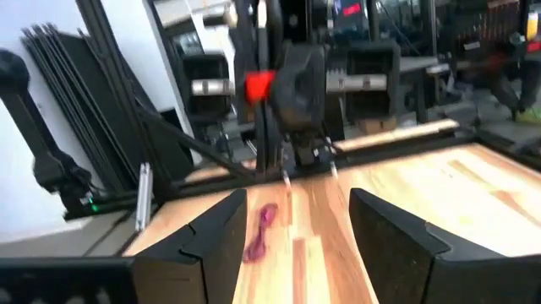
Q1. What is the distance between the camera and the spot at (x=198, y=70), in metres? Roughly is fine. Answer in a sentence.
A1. In camera coordinates, the spot at (x=198, y=70) has a depth of 0.24 m.

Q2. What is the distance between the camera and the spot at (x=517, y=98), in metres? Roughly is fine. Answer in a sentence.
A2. In camera coordinates, the spot at (x=517, y=98) has a depth of 2.50 m.

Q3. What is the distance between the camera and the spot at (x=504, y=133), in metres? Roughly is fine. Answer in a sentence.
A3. In camera coordinates, the spot at (x=504, y=133) has a depth of 2.39 m.

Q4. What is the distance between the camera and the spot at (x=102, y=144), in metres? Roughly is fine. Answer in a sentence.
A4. In camera coordinates, the spot at (x=102, y=144) has a depth of 2.54 m.

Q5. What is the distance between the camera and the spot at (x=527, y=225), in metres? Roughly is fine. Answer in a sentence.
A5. In camera coordinates, the spot at (x=527, y=225) has a depth of 0.34 m.

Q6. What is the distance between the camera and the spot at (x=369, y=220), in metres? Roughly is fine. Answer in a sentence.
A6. In camera coordinates, the spot at (x=369, y=220) has a depth of 0.09 m.

